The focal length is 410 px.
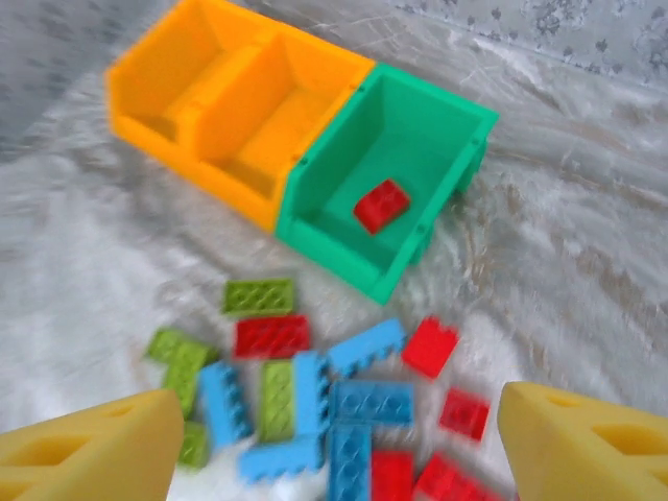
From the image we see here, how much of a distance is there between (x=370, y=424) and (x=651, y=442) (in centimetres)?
26.7

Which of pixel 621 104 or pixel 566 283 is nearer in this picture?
pixel 566 283

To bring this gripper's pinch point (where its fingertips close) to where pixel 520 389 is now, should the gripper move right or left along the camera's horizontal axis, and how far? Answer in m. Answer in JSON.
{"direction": "right", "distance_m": 0.038}

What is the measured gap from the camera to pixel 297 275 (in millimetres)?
391

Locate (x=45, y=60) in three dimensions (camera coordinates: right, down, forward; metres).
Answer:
(-0.397, -0.261, 0.552)

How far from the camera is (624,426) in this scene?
7.0cm

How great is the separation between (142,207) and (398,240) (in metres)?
0.280

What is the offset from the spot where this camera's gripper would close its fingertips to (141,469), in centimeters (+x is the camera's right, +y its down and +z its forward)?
(-3.8, 0.6, -1.7)

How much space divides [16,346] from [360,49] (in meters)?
0.493

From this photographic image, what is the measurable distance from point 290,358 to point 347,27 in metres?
0.405

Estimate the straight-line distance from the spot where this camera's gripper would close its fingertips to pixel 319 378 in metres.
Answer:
0.244

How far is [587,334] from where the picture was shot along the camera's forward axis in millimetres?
336

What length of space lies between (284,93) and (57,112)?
30.5 cm

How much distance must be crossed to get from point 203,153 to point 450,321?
284 mm

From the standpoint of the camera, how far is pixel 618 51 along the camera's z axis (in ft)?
1.370

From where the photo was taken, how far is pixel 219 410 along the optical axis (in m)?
0.324

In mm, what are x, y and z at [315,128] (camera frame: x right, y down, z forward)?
(-17, -106, 355)

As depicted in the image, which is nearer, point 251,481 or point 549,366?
point 251,481

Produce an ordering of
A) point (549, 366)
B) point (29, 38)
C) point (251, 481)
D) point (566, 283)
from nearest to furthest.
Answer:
point (251, 481)
point (549, 366)
point (566, 283)
point (29, 38)

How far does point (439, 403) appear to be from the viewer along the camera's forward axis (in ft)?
1.092

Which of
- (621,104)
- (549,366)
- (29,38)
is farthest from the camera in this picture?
(29,38)

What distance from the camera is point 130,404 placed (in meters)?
0.081

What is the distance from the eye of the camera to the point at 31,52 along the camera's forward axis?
0.535 metres

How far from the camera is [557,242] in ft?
1.207

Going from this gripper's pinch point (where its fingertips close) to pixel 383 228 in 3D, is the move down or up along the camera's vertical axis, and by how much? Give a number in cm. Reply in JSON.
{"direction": "up", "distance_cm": 5.7}

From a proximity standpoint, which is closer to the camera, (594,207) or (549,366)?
(549,366)

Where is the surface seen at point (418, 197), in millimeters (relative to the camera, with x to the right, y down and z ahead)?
(81, -52, 398)
